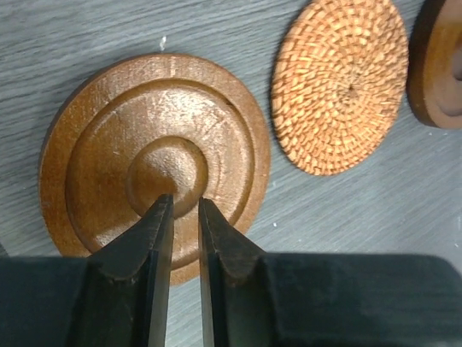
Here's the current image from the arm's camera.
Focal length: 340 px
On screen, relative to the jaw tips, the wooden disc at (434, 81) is higher.
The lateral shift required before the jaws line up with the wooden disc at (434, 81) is 164 mm right.
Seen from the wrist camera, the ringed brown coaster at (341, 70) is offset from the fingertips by 86 mm right.
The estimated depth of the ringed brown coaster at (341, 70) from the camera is 185 mm.
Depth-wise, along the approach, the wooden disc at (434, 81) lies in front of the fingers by 100 mm.
